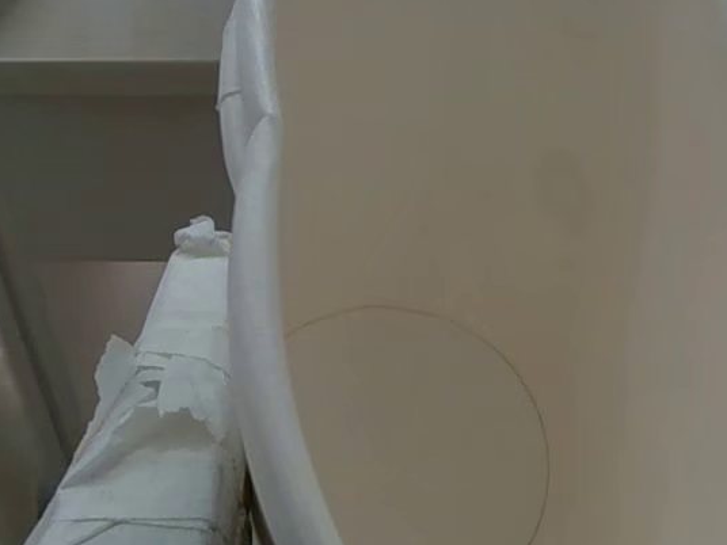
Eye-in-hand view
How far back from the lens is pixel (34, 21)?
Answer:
approximately 0.377m
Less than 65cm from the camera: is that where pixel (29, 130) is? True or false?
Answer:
true
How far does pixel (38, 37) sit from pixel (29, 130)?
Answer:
approximately 0.038m
